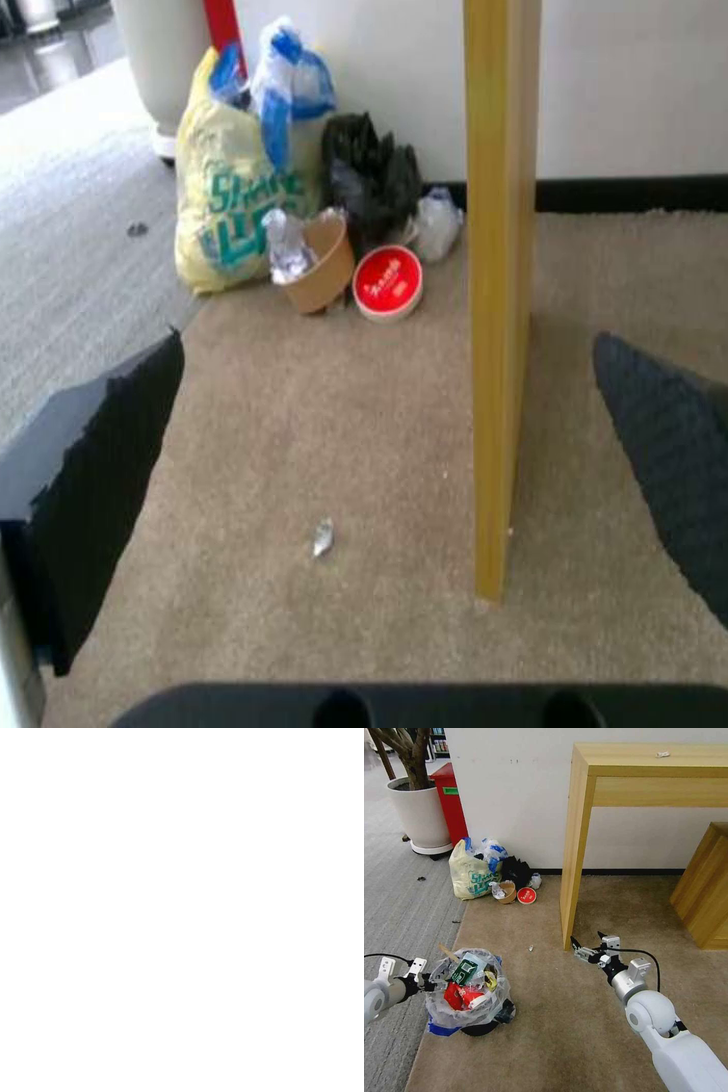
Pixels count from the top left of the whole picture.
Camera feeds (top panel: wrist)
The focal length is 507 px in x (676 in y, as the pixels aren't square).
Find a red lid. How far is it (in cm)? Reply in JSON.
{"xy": [387, 282], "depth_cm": 83.5}
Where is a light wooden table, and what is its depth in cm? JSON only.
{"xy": [500, 292], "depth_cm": 34.3}
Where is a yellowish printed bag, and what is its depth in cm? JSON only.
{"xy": [230, 213], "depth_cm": 89.5}
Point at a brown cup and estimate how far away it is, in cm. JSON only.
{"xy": [320, 268], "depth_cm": 82.0}
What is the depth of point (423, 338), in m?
0.775
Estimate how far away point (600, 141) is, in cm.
87.5
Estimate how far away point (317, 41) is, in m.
0.967
